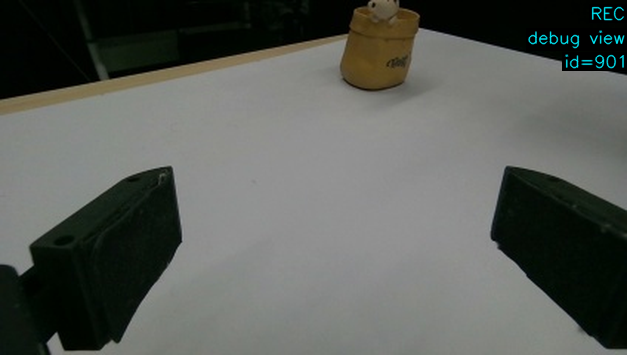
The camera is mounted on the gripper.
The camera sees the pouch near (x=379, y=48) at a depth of three hundred forty-seven millimetres.
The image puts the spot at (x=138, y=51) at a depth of one thousand four hundred eight millimetres.
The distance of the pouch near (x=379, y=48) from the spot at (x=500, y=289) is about two hundred sixty-nine millimetres.
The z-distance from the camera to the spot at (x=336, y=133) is two hundred ninety-six millimetres.
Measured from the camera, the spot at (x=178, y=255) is one hundred seventy-nine millimetres away.
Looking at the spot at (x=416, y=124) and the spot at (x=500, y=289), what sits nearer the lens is the spot at (x=500, y=289).
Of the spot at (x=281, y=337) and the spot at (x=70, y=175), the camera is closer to the spot at (x=281, y=337).
